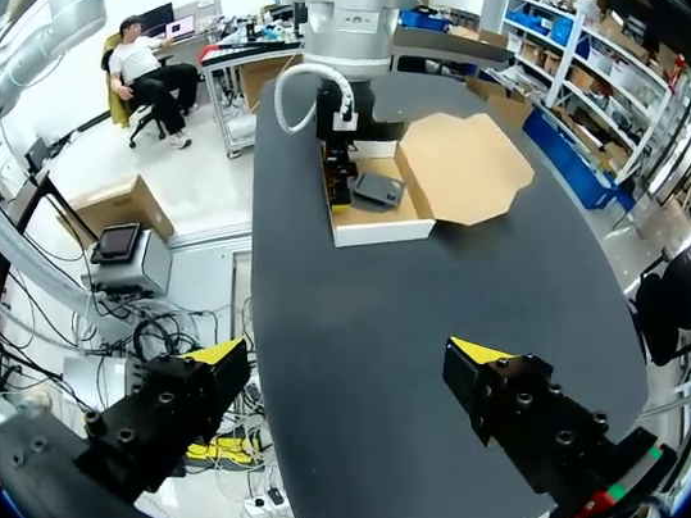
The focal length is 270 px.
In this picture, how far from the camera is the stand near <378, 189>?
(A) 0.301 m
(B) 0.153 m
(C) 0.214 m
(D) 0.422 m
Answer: (D)
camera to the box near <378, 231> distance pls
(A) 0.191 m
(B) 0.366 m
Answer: (B)
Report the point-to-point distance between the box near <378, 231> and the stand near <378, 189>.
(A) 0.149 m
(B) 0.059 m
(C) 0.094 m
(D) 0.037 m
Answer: (C)
